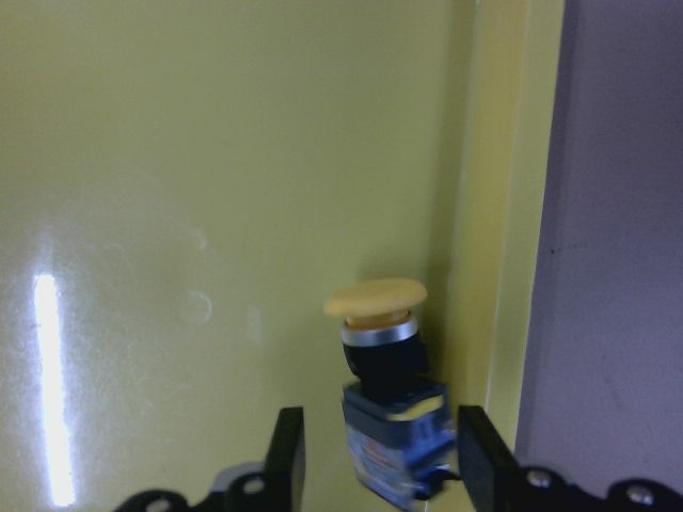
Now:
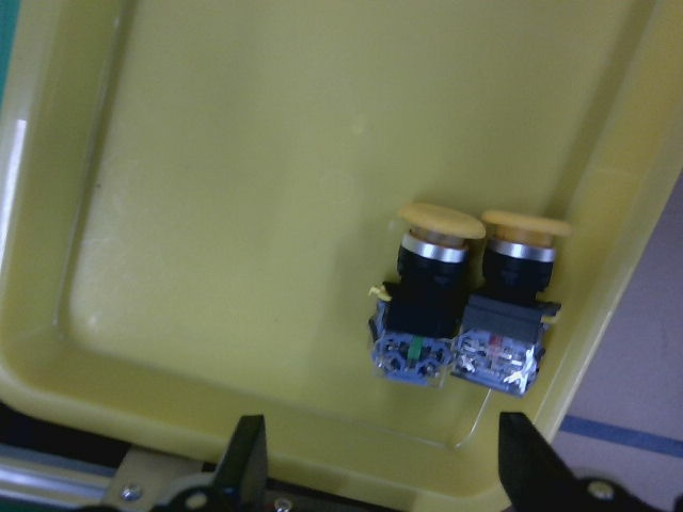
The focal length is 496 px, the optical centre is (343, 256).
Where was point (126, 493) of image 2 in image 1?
out of view
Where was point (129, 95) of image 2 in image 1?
out of view
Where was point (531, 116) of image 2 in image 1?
[369, 184]
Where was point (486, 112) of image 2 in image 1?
[319, 192]
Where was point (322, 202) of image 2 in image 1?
[172, 327]
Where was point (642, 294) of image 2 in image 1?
[564, 342]
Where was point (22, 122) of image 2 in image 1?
out of view
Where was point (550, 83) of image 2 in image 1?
[377, 146]
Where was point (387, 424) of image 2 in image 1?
out of view
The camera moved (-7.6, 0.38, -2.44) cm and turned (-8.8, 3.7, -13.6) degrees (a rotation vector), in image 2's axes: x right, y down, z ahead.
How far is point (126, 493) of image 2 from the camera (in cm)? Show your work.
In image 1: out of view, so can't triangulate
Estimated depth ≈ 19.3 cm
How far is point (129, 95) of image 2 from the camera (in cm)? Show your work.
In image 1: out of view, so can't triangulate
Estimated depth ≈ 21.1 cm
